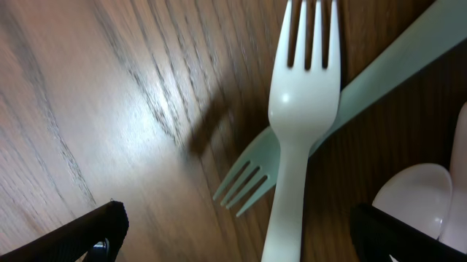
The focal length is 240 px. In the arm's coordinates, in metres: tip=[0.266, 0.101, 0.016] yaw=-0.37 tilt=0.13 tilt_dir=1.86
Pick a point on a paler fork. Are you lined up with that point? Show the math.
Paler fork: pixel (251, 171)
Spot straight below the gripper: (238, 179)
Gap right in the image ≈ 0.006 m
Gap up in the image ≈ 0.006 m
Image right, in the arm's axes = (cos(yaw), sin(yaw)) = (cos(-0.37), sin(-0.37)) = (0.932, -0.362)
Image up, in the arm's axes = (-sin(yaw), cos(yaw)) = (0.362, 0.932)
Move = gap right × image right + gap up × image up = 0.006 × (0.932, -0.362) + 0.006 × (0.362, 0.932) = (0.008, 0.003) m
New position = tip + move = (0.266, 0.101) + (0.008, 0.003) = (0.274, 0.104) m
Distance to move = √(0.008² + 0.003²) = 0.009 m
Lined up (within 0.02 m)? 0.009 < 0.02, so yes
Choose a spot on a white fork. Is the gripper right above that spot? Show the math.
White fork: pixel (296, 138)
Spot straight below the gripper: (238, 179)
Gap right in the image ≈ 0.025 m
Gap up in the image ≈ 0.028 m
Image right, in the arm's axes = (cos(yaw), sin(yaw)) = (cos(-0.37), sin(-0.37)) = (0.932, -0.362)
Image up, in the arm's axes = (-sin(yaw), cos(yaw)) = (0.362, 0.932)
Move = gap right × image right + gap up × image up = 0.025 × (0.932, -0.362) + 0.028 × (0.362, 0.932) = (0.033, 0.017) m
New position = tip + move = (0.266, 0.101) + (0.033, 0.017) = (0.299, 0.118) m
Distance to move = √(0.033² + 0.017²) = 0.037 m
Lined up (within 0.02 m)? 0.037 ≥ 0.02, so no
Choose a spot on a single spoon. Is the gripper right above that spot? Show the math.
Single spoon: pixel (412, 193)
Spot straight below the gripper: (238, 179)
Gap right in the image ≈ 0.082 m
Gap up in the image ≈ 0.001 m
Image right, in the arm's axes = (cos(yaw), sin(yaw)) = (cos(-0.37), sin(-0.37)) = (0.932, -0.362)
Image up, in the arm's axes = (-sin(yaw), cos(yaw)) = (0.362, 0.932)
Move = gap right × image right + gap up × image up = 0.082 × (0.932, -0.362) + 0.001 × (0.362, 0.932) = (0.077, -0.029) m
New position = tip + move = (0.266, 0.101) + (0.077, -0.029) = (0.343, 0.072) m
Distance to move = √(0.077² + (-0.029)²) = 0.082 m
Lined up (within 0.02 m)? 0.082 ≥ 0.02, so no
